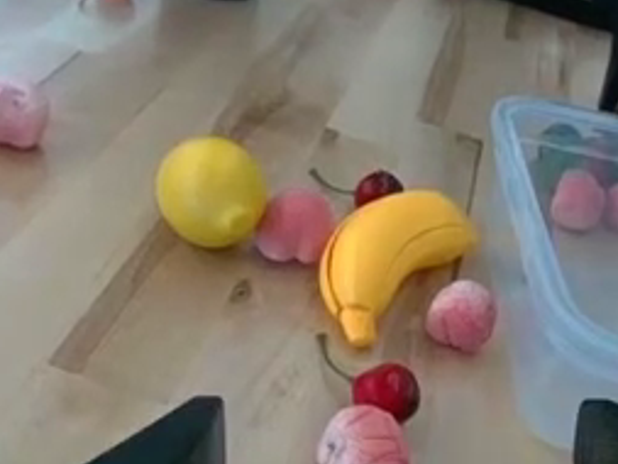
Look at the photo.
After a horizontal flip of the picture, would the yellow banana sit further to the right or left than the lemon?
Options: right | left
left
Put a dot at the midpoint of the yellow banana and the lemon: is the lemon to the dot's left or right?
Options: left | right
left
